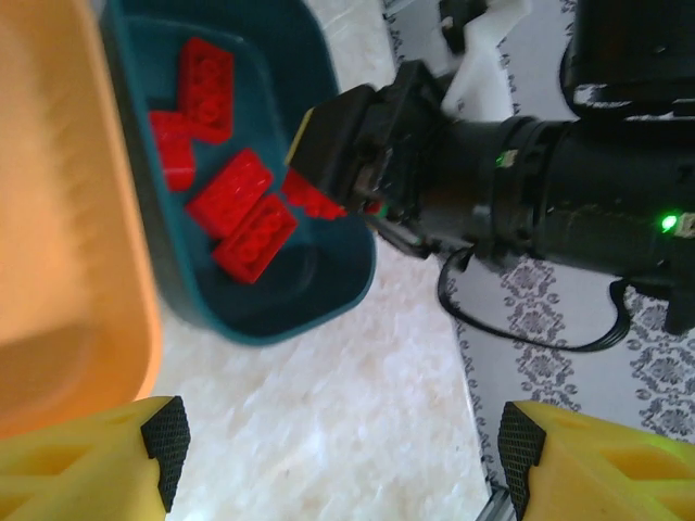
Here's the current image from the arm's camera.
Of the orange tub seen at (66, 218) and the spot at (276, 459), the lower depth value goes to the orange tub seen at (66, 218).
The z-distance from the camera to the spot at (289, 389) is 34.4 cm.
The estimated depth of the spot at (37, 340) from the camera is 22.5 cm.
